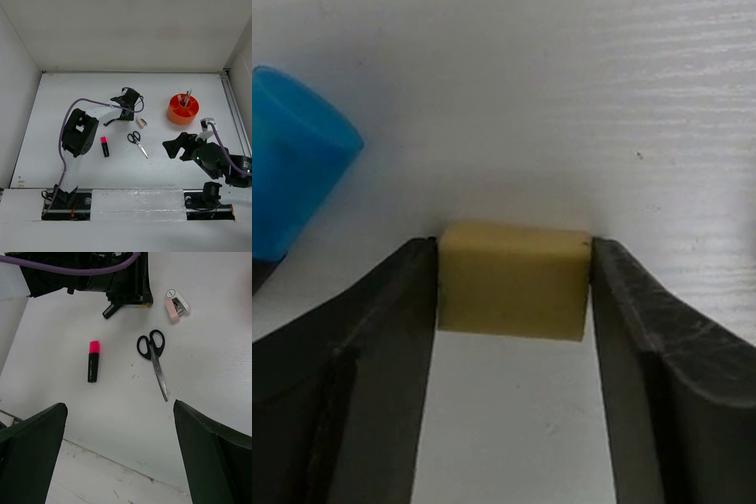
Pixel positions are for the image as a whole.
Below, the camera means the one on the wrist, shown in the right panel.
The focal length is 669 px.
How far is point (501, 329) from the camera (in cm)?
14.3
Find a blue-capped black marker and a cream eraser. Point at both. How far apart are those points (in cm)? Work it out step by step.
Blue-capped black marker: pixel (263, 164), depth ≈ 12.8 cm
Cream eraser: pixel (511, 281), depth ≈ 14.0 cm
Difference in the image plane ≈ 5.3 cm
Depth difference = 14.0 - 12.8 = 1.2 cm
Distance = sqrt(difference in the image plane^2 + depth difference^2) = sqrt(5.3^2 + 1.2^2) = 5.4 cm
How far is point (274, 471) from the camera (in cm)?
5.7
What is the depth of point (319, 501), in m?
0.068
